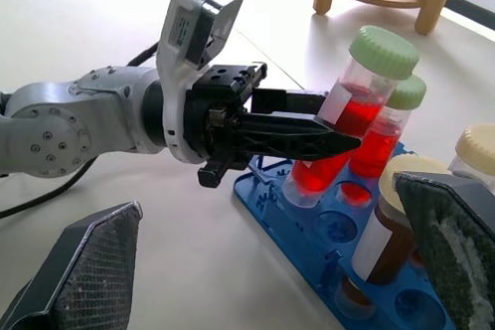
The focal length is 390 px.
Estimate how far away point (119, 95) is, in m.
0.238
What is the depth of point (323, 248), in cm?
24.5
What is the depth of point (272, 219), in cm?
28.5
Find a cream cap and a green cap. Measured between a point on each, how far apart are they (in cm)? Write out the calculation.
Cream cap: at (489, 147), depth: about 19.8 cm
Green cap: at (381, 51), depth: about 19.8 cm
Gap across the image: about 7.4 cm
Depth gap = 19.8 - 19.8 = 0.0 cm
Total distance = sqrt(gap across the image^2 + depth gap^2) = sqrt(7.4^2 + 0.0^2) = 7.4 cm
